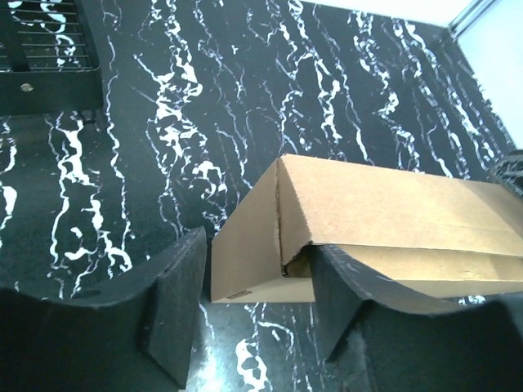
1. How far must the arm move sideways so the gripper is aligned with the cardboard @ (x=444, y=236)? Use inches.
3.6 inches to the right
